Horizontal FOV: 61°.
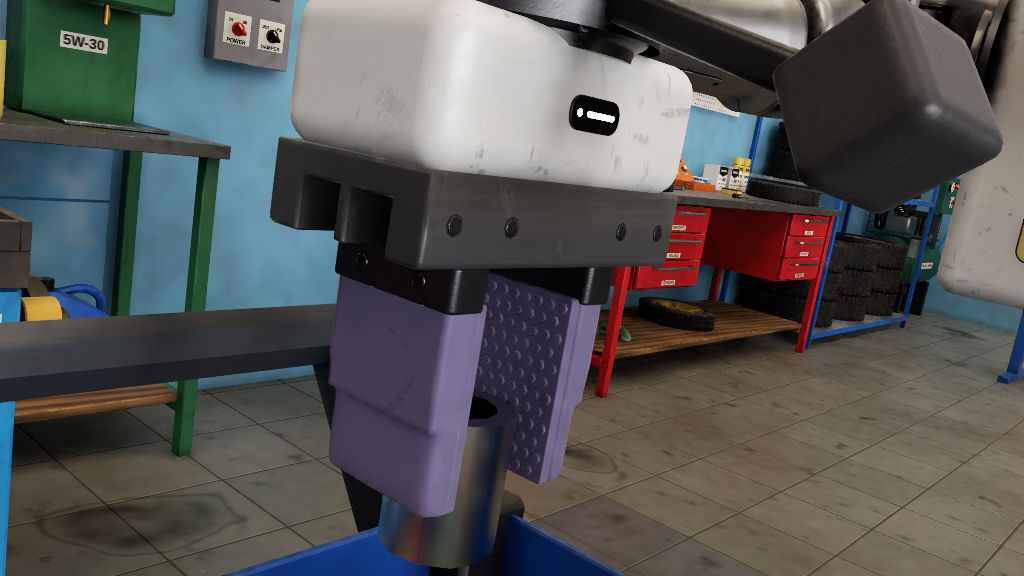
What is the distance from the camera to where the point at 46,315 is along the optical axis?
1206mm

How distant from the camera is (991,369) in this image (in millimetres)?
5563

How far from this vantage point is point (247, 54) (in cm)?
267.5

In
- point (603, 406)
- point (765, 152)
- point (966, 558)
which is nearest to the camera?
point (966, 558)

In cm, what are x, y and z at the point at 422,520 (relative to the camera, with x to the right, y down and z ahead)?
(-2.3, 5.9, 21.9)

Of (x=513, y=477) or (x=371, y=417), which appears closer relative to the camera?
(x=371, y=417)

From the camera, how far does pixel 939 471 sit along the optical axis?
10.882ft

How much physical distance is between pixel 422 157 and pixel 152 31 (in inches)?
104.07

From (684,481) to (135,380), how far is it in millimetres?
2617

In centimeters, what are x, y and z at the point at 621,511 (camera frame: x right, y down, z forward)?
(31.5, 64.2, 248.2)

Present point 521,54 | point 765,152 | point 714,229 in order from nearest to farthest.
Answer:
point 521,54
point 714,229
point 765,152

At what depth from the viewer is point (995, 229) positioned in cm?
59.0

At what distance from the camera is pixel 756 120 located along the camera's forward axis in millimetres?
5400

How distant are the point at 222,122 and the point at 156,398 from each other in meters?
0.923

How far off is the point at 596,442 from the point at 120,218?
1.695 metres

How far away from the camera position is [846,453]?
335.1 cm

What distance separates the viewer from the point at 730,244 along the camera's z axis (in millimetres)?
4747

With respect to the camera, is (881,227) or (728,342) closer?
(728,342)

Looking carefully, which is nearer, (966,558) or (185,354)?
(185,354)

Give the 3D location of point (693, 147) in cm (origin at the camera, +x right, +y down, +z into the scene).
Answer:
(103.3, -80.0, 491.3)

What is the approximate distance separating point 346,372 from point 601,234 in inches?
2.82

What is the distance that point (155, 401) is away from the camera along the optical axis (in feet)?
7.560

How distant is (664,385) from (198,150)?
2.411m
